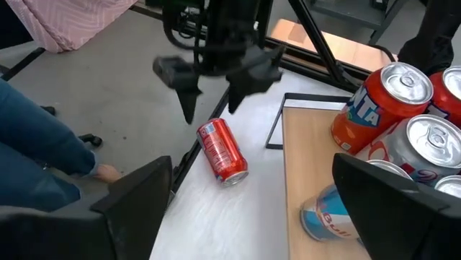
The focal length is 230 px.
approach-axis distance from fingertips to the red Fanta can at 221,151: 0.281 m
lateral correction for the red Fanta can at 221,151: Left
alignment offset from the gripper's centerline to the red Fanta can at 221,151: Left 0.026 m, down 0.128 m
